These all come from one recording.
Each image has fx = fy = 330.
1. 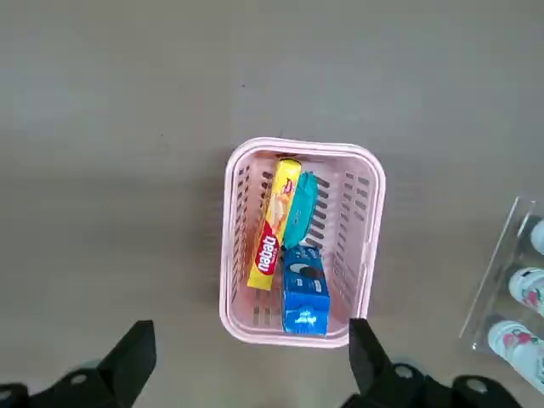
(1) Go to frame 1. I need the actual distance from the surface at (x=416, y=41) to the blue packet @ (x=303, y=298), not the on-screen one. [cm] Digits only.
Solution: 43.3
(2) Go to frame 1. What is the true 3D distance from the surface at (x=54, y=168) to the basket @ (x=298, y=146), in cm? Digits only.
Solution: 43.0
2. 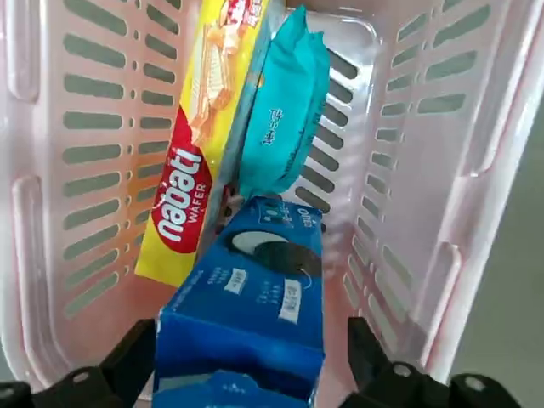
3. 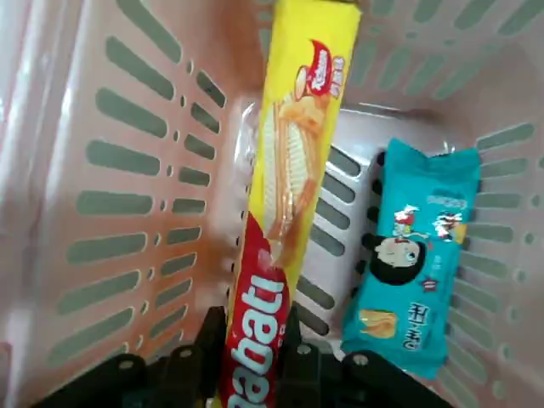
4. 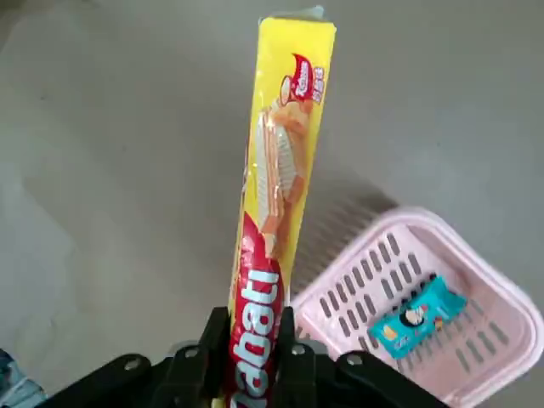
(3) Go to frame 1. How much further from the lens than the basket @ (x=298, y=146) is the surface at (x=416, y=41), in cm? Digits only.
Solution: 11.7
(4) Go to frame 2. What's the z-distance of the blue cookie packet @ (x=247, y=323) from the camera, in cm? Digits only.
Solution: 11.6
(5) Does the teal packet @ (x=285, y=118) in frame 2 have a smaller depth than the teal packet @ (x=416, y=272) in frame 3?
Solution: no
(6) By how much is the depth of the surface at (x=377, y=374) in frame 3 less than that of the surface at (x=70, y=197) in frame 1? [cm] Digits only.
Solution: 46.8
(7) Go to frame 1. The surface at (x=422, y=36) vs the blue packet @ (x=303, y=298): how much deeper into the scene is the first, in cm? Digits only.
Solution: 10.1
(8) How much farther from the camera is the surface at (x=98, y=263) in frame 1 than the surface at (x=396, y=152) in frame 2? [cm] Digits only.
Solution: 38.8
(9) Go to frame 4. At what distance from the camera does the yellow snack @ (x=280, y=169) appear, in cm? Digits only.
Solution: 10.8
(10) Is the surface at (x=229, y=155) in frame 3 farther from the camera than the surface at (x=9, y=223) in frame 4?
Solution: no
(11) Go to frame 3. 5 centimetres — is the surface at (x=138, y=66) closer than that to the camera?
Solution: no
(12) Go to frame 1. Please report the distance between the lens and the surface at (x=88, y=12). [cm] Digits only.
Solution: 50.6
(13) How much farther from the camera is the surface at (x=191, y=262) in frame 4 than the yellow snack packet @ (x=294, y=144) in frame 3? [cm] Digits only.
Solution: 46.2
